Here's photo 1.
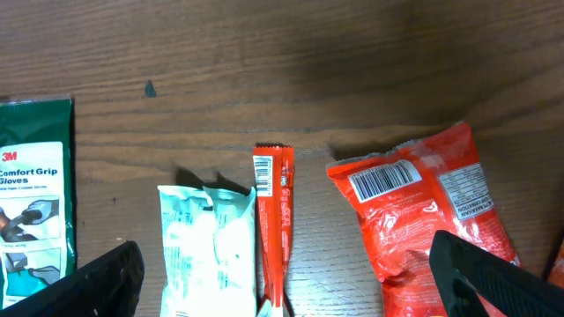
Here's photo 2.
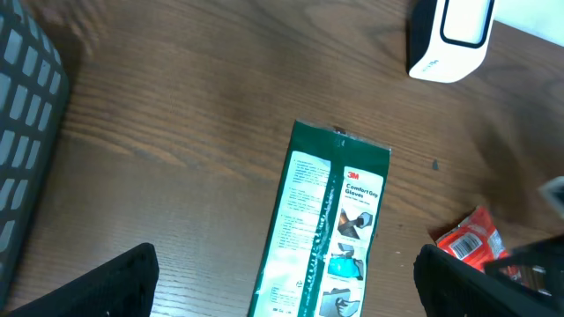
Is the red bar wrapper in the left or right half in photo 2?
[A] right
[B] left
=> [A] right
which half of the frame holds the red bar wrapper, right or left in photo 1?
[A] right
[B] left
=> [A] right
